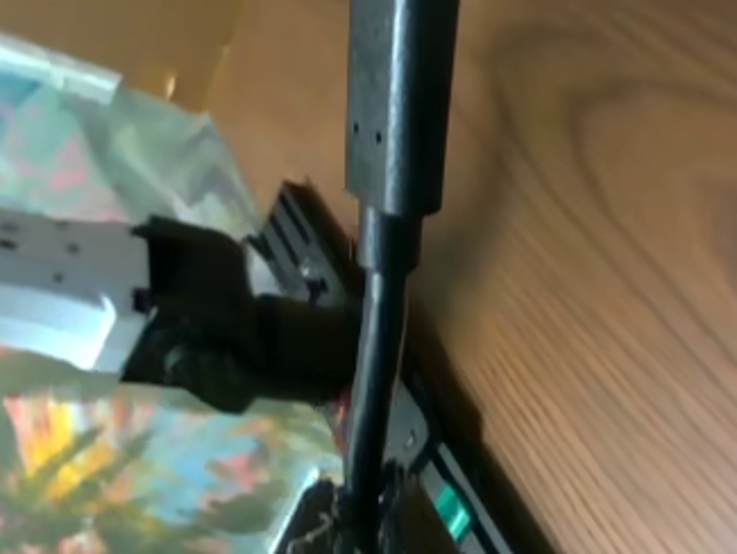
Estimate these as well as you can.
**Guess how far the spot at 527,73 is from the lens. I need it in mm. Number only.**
411

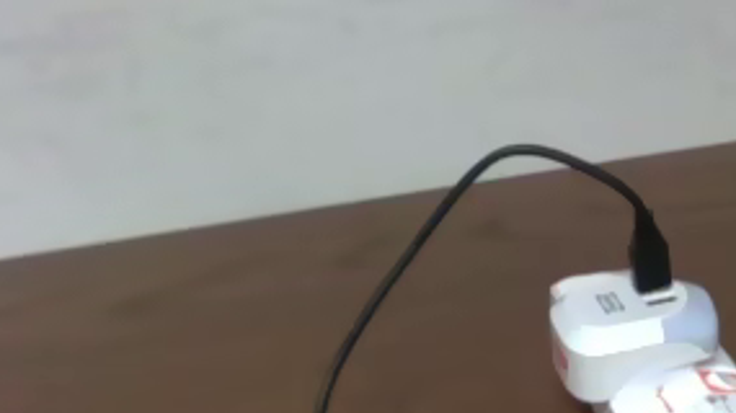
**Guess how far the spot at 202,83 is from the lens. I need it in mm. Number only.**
583

